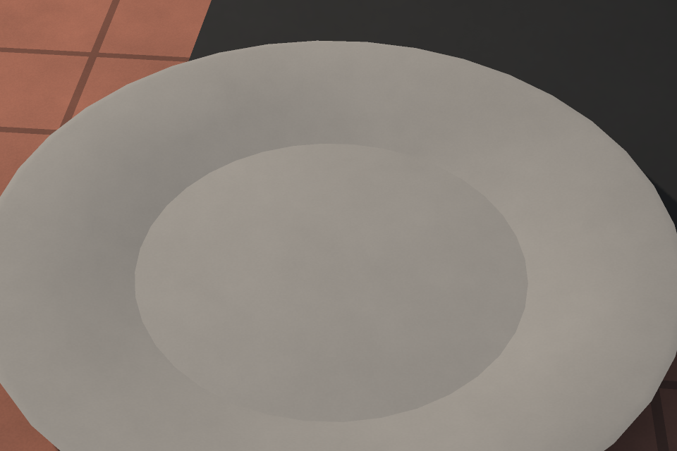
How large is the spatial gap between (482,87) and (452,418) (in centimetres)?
16.5

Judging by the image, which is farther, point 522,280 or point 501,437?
point 522,280

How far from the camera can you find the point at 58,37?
20.91 inches

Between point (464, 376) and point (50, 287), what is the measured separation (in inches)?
5.64

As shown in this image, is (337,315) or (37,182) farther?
(37,182)

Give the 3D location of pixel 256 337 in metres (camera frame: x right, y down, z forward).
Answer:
(-0.028, 0.038, 0.391)

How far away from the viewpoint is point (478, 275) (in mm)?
414

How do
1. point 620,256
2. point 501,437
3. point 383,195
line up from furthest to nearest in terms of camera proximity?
1. point 383,195
2. point 620,256
3. point 501,437

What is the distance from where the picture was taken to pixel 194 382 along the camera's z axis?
377mm

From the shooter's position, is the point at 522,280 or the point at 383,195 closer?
the point at 522,280

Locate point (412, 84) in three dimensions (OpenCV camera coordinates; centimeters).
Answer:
(3.1, -5.8, 48.2)

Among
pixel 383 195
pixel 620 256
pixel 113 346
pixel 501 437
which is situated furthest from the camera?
pixel 383 195

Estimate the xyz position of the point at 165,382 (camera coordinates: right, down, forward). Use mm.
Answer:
(-56, 51, 374)

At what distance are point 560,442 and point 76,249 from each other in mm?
182

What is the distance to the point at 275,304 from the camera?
403mm

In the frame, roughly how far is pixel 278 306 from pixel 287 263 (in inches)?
0.84

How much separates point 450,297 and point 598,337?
0.176ft

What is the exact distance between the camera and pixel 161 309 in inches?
15.77

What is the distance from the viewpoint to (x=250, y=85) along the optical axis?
0.481 metres

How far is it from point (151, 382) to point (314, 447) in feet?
0.193

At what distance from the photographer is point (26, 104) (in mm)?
493

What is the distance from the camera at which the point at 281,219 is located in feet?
1.428

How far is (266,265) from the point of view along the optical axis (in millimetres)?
417
